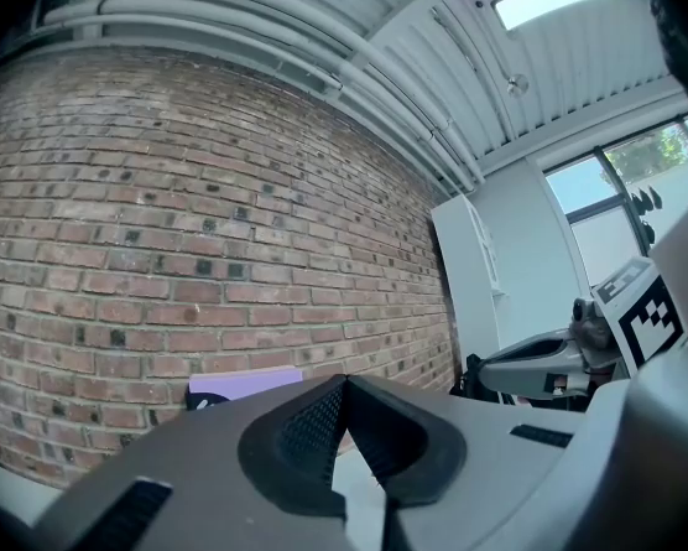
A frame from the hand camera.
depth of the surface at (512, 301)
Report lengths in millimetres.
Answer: 1533 mm
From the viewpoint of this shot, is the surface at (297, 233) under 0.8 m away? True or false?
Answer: true
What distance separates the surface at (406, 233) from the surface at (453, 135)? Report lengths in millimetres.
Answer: 1080 mm
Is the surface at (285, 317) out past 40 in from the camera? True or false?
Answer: false
